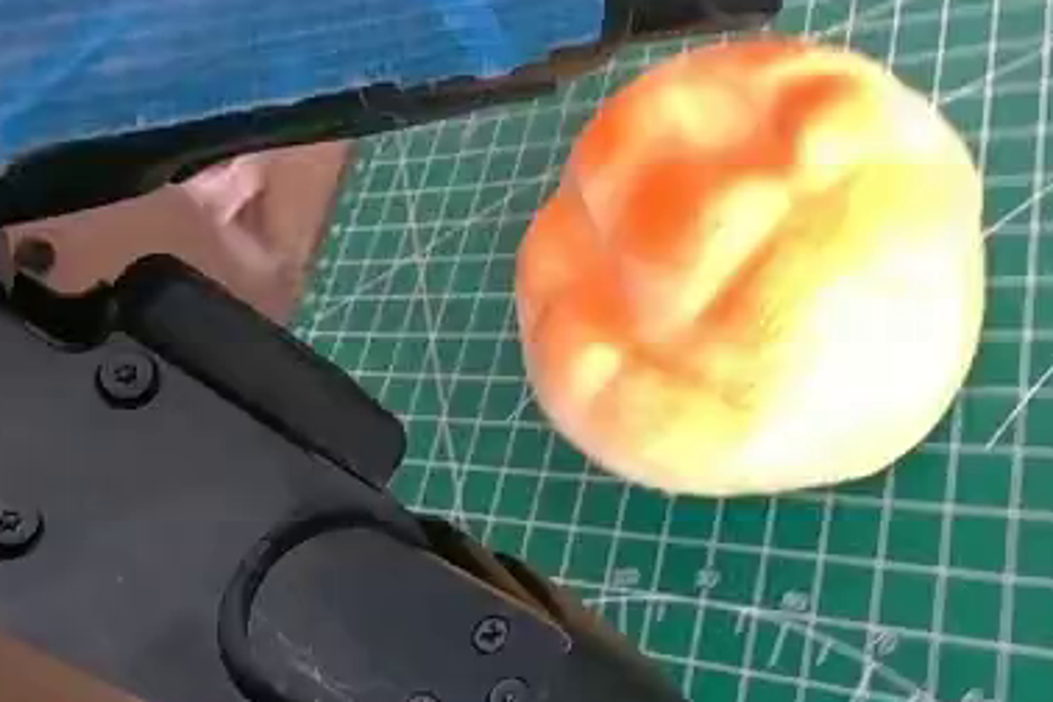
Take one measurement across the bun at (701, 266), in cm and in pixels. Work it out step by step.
Physical size ≈ 7.5 cm
Endpoints: (516, 266), (984, 266)
Apparent size = 984 - 516 = 468 px
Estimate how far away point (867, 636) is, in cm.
16.7
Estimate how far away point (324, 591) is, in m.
0.09
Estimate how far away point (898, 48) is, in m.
0.21
